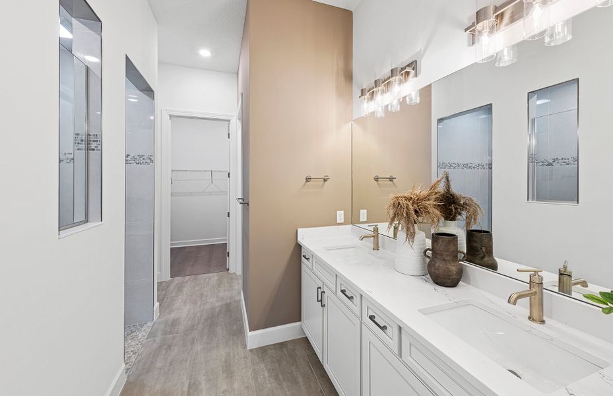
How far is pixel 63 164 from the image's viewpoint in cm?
123

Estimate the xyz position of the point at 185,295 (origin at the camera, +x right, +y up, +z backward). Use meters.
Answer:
(-1.41, -1.13, -3.09)

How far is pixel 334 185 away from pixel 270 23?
142 centimetres

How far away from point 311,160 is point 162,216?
7.45 feet

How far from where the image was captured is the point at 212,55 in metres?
3.23

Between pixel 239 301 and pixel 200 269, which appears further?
pixel 200 269

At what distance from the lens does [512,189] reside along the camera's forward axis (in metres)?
1.15

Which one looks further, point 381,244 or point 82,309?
point 381,244

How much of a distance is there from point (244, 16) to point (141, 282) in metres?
2.66

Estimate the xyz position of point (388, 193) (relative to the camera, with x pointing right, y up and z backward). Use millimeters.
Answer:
(592, 36, -1910)

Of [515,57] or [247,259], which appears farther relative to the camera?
[247,259]

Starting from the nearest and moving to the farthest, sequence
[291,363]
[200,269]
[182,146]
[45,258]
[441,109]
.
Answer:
1. [45,258]
2. [441,109]
3. [291,363]
4. [200,269]
5. [182,146]

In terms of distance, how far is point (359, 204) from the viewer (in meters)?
2.32

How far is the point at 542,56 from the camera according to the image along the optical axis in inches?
40.3

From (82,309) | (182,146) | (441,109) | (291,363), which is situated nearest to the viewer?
(82,309)

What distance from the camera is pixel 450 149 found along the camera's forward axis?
1.47m

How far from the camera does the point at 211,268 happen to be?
4.03 meters

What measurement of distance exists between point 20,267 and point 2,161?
14.0 inches

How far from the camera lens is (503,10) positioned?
3.93 feet

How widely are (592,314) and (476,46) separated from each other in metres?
1.19

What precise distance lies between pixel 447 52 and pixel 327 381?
217cm

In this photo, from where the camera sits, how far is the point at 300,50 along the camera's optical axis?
2.23m

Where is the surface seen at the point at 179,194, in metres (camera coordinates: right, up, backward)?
(-2.52, 0.07, -5.29)
